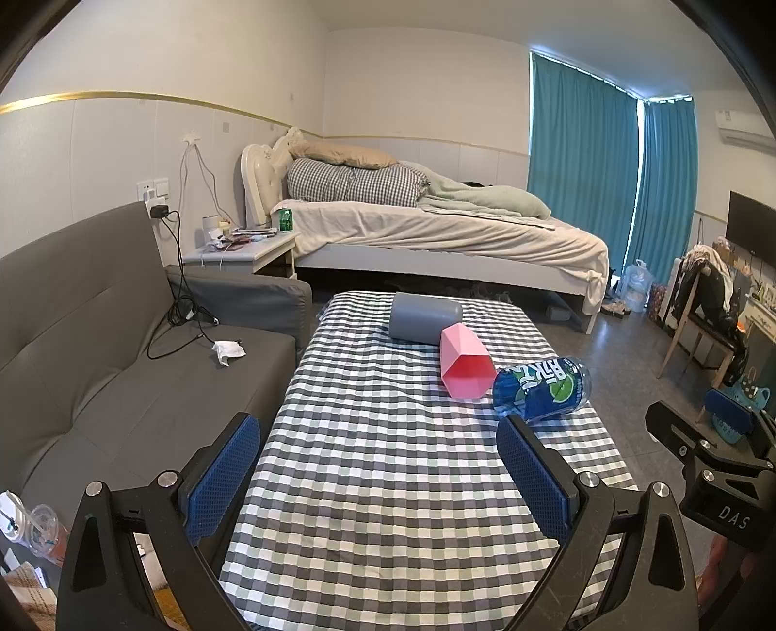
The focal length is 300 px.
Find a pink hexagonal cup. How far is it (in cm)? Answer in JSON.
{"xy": [464, 360], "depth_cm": 32.5}
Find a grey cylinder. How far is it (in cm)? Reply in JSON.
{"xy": [418, 318], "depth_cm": 42.1}
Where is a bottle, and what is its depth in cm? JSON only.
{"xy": [534, 390], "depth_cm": 26.8}
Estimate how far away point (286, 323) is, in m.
0.864
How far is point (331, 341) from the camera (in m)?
0.447
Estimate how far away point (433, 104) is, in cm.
228.4
